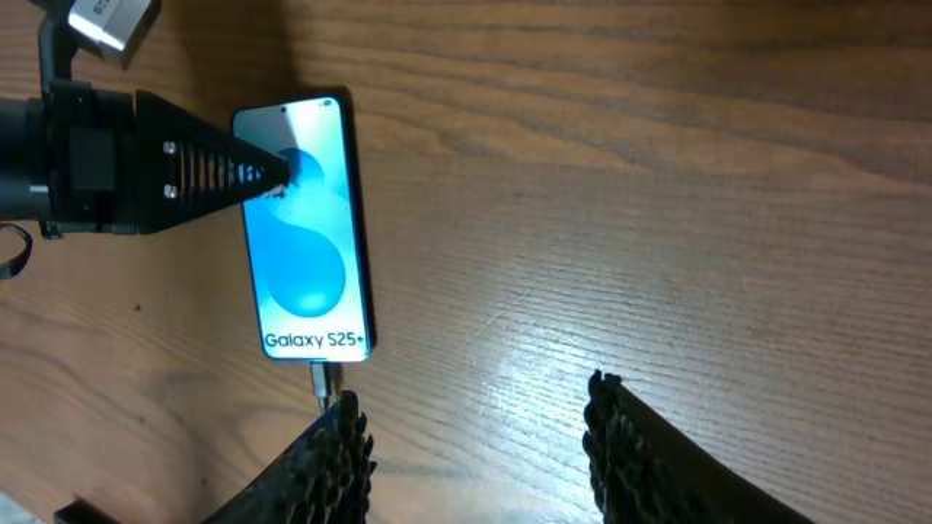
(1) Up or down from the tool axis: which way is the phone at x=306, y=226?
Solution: down
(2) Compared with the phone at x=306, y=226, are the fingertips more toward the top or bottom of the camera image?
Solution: bottom
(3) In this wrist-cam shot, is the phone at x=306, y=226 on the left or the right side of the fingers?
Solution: left
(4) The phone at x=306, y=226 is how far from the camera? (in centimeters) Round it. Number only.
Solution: 28
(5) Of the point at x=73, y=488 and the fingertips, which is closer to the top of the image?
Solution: the fingertips
